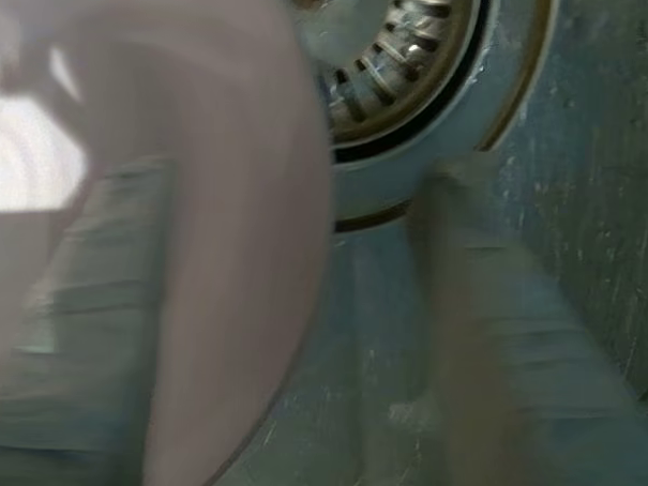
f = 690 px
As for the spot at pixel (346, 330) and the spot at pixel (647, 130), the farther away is the spot at pixel (647, 130).
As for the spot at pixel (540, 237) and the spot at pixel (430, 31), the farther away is the spot at pixel (540, 237).
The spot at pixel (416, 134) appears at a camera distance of 177 mm.
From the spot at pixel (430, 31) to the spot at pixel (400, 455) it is 110 mm.
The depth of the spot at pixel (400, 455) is 188 mm.
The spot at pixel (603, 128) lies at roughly 199 mm from the camera.
